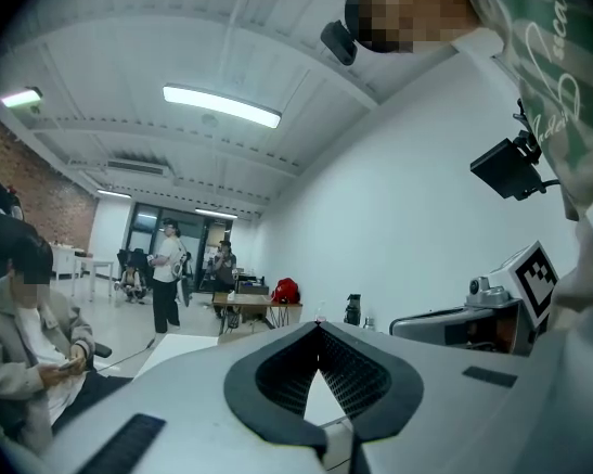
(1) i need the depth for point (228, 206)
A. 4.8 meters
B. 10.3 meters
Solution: A
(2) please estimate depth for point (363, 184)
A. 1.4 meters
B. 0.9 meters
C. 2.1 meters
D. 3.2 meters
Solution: A
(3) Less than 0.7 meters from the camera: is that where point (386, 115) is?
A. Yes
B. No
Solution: B
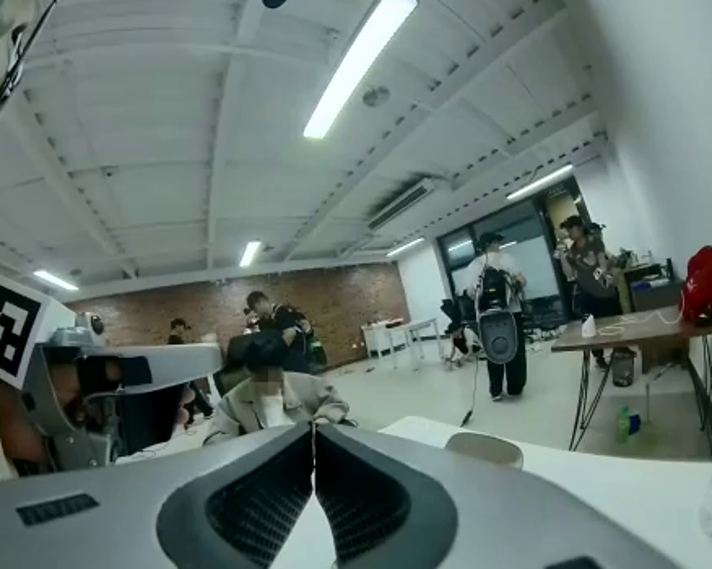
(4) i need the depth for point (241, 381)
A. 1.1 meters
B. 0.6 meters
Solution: A
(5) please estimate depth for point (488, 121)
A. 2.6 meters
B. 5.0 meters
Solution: A
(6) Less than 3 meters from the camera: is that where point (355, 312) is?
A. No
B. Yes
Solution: A
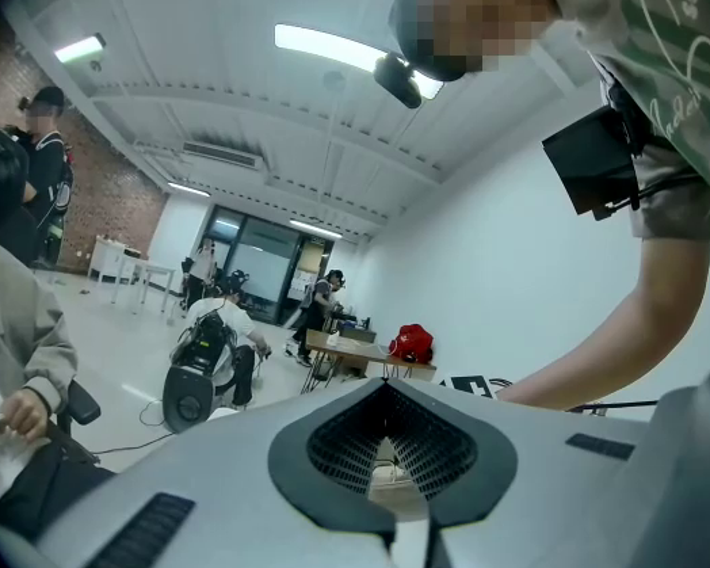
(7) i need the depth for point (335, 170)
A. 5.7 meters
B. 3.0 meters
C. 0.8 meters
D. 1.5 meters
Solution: B
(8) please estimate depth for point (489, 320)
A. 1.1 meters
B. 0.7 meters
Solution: A
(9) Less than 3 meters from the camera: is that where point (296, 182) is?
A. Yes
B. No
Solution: B
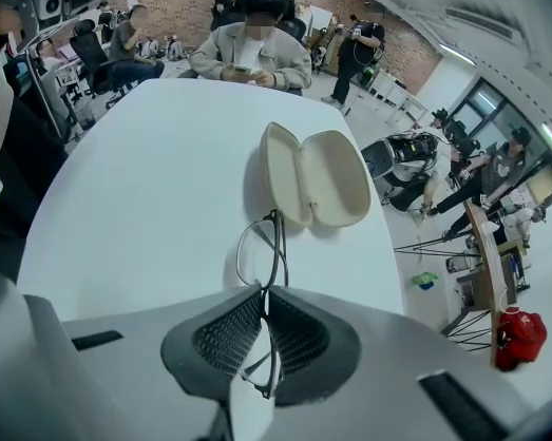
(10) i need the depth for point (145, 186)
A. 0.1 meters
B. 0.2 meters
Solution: B
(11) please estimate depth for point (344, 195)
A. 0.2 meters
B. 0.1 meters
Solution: A
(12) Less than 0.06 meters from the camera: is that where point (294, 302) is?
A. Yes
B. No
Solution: B
